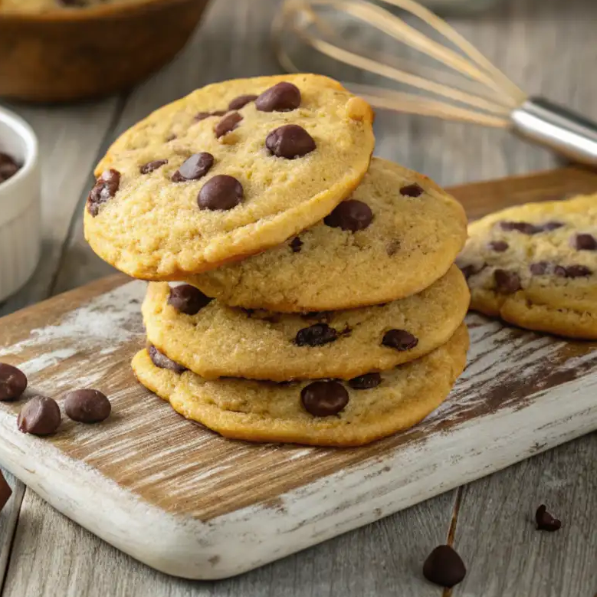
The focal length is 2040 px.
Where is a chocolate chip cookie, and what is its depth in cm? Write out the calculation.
Pixel: (313, 399)
Endpoints: (147, 388), (451, 388)
Size in pixels = 451 - 147 = 304 px
Physical size ≈ 7.5 cm
Distance = focal length × physical size / size in pixels = 2040 × 7.5 / 304 = 50.3 cm
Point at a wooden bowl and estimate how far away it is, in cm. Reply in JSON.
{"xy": [37, 35], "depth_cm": 66.7}
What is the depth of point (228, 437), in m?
0.503
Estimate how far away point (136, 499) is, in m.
0.486
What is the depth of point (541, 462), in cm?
51.6
